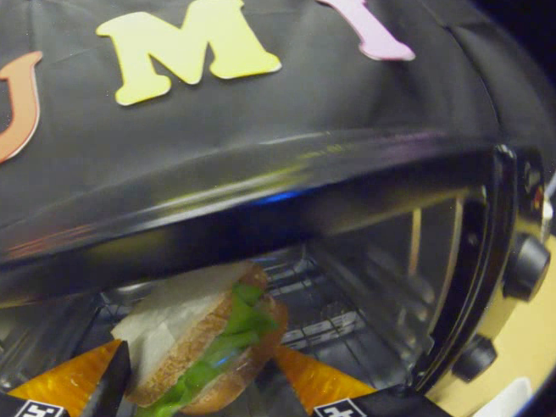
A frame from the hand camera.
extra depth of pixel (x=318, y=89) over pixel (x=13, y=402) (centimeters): 49.9
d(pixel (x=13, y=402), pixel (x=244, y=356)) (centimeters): 10.3
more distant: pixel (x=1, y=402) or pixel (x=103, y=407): pixel (x=103, y=407)
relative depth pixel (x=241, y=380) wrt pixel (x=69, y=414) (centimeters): 6.0
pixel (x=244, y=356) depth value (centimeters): 11.0
